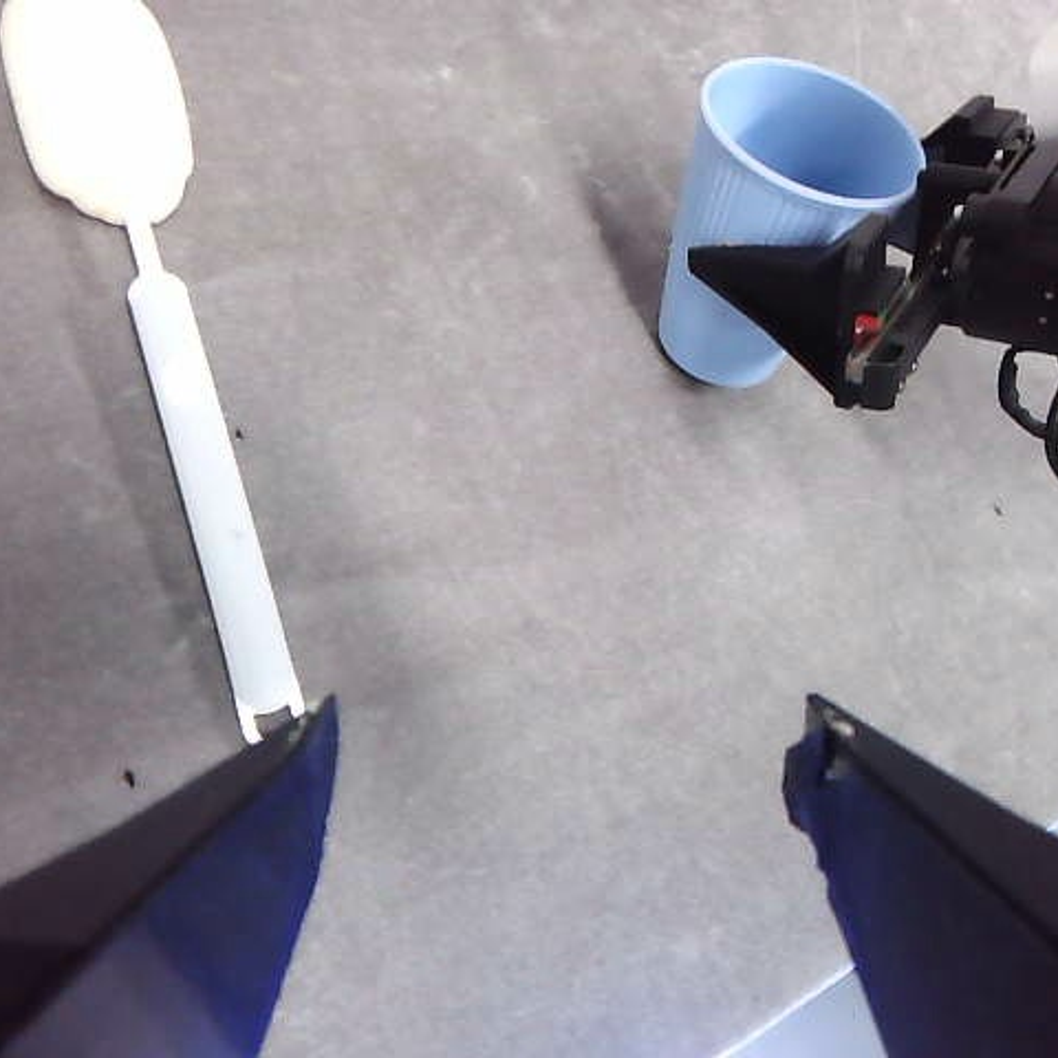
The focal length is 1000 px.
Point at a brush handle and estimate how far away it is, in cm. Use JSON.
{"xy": [203, 463], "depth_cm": 32.6}
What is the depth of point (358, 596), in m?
0.336
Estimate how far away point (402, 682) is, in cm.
32.9
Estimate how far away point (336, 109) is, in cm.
42.7
